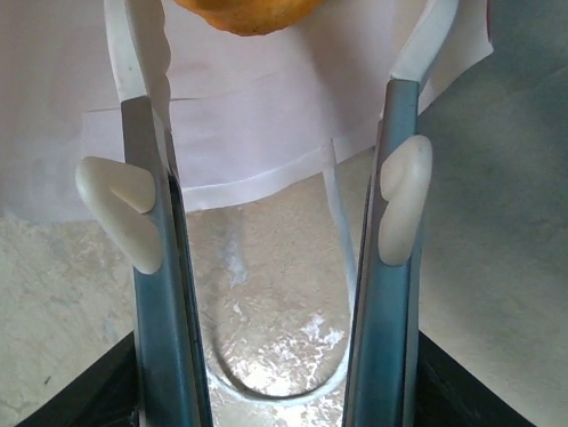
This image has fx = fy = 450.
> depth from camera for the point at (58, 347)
Approximately 0.230 metres
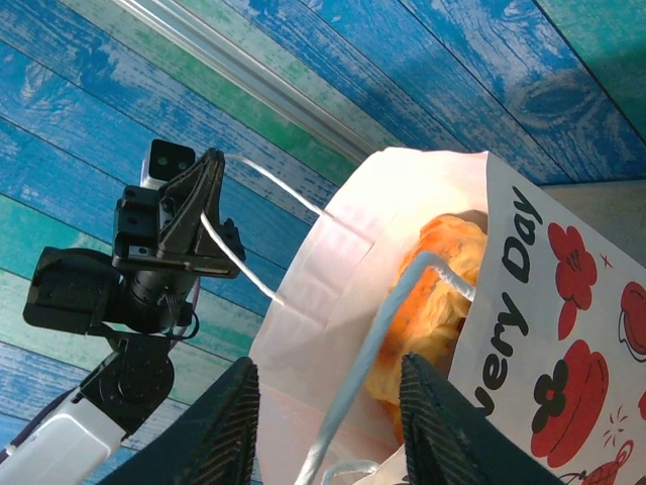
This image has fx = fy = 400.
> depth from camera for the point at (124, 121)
Approximately 0.528 metres
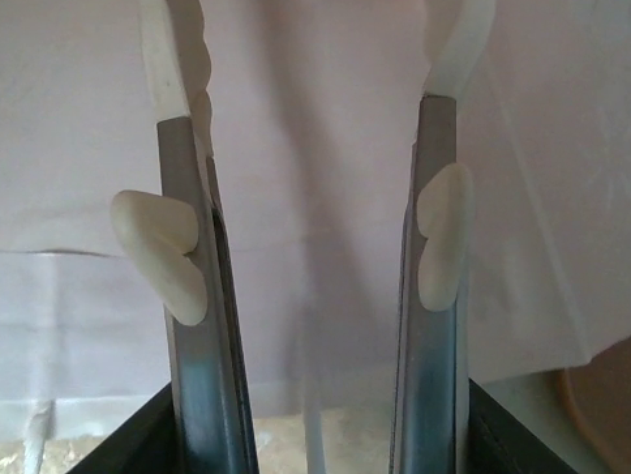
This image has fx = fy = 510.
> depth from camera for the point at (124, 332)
Approximately 0.188 metres
